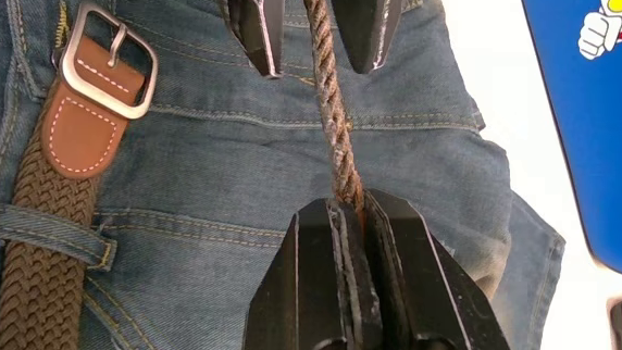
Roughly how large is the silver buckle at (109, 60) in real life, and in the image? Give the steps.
Physical size ≈ 4.0 cm
Edges: (68, 40), (155, 83)
Size in pixels = sqrt((155 - 68)^2 + (83 - 40)^2) = 97 px
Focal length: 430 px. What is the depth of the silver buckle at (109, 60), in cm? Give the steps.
Distance from the camera = focal length * physical size / size in pixels = 430 * 4.0 / 97 = 17.7 cm
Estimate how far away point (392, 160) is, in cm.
26.4
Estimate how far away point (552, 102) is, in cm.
45.7
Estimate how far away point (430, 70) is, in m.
0.281
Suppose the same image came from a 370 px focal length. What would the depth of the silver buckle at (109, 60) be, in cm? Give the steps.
Distance from the camera = focal length * physical size / size in pixels = 370 * 4.0 / 97 = 15.3 cm
